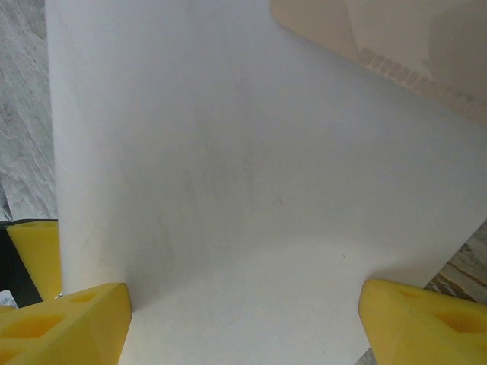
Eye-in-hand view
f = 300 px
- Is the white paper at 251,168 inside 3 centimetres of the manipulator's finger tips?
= No
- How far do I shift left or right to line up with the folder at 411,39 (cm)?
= right 3.5
